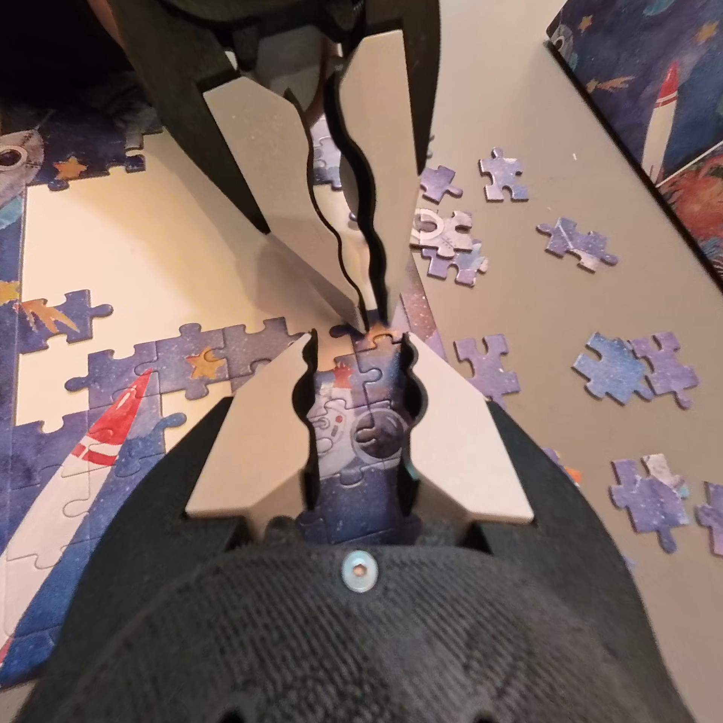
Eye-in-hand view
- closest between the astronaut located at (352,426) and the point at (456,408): The point at (456,408)
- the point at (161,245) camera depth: 165 mm
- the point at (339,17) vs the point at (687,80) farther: The point at (687,80)
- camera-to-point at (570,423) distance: 154 mm
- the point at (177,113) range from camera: 89 mm
